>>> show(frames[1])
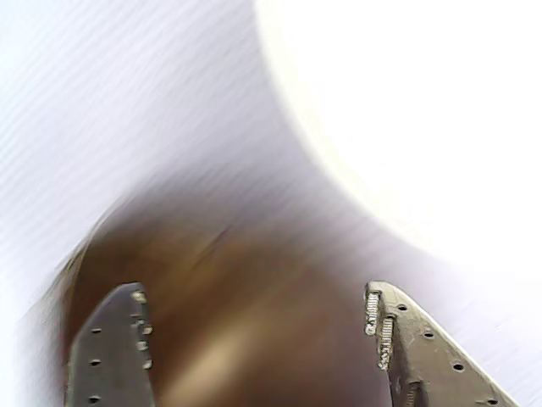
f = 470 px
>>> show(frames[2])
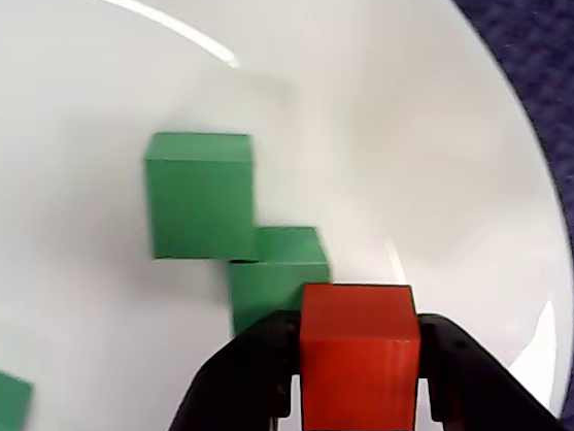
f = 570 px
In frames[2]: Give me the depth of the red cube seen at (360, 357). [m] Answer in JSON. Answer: {"value_m": 0.105}
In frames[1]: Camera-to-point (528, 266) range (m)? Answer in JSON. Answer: {"value_m": 0.199}
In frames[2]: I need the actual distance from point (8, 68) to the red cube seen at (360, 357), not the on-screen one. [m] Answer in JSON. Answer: {"value_m": 0.100}
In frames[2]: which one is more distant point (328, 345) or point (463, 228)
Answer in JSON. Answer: {"value": "point (463, 228)"}
